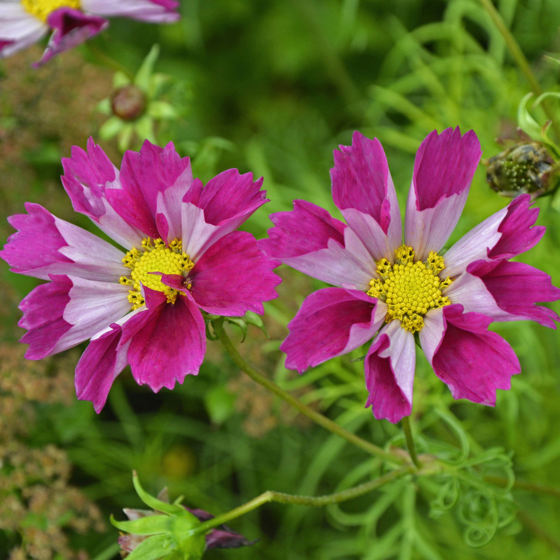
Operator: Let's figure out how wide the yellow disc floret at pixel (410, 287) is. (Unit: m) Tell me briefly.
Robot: That'd be about 0.018 meters.
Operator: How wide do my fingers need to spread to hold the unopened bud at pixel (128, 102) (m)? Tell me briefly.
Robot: It's about 0.011 meters across.
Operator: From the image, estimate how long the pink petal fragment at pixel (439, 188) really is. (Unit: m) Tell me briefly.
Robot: Somewhere around 0.031 meters.
